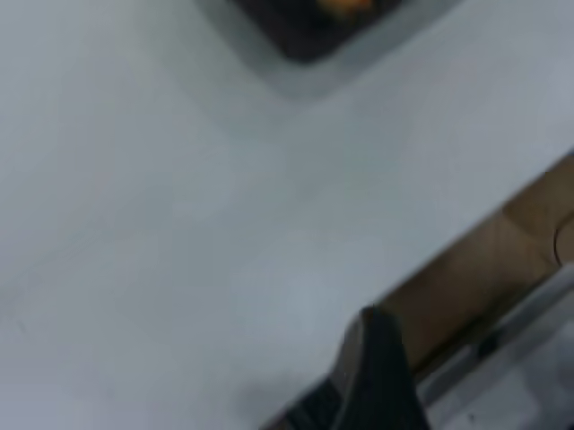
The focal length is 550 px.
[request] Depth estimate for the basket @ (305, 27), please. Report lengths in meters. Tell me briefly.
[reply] The z-distance from the camera to the basket @ (305, 27) is 0.522 meters.
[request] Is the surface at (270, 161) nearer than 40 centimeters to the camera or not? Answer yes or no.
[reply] No.
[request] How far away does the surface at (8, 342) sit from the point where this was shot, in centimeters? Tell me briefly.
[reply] The surface at (8, 342) is at a depth of 47.7 centimeters.
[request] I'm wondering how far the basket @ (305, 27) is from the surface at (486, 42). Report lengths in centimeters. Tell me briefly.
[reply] Between the surface at (486, 42) and the basket @ (305, 27), the distance is 18.7 centimeters.
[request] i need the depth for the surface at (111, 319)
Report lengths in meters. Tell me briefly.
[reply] The estimated depth of the surface at (111, 319) from the camera is 0.484 meters.
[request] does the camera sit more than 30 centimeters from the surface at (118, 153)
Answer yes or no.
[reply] Yes.
